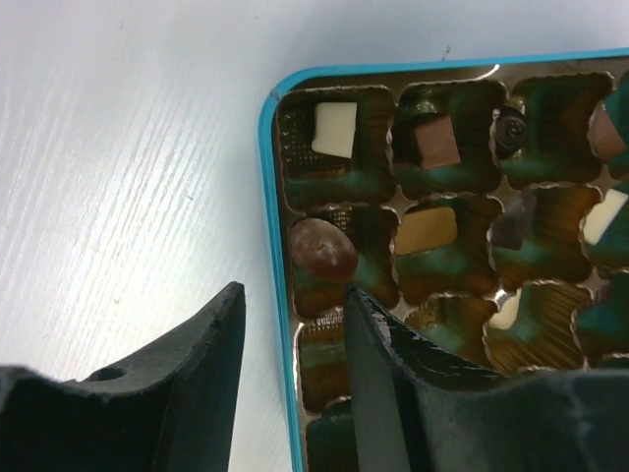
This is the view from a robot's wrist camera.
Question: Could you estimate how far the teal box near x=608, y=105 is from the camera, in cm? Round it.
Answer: 17 cm or so.

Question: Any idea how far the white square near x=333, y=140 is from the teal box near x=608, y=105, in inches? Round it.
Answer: ~5 in

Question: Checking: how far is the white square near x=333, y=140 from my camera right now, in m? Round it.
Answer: Roughly 0.16 m from the viewpoint.

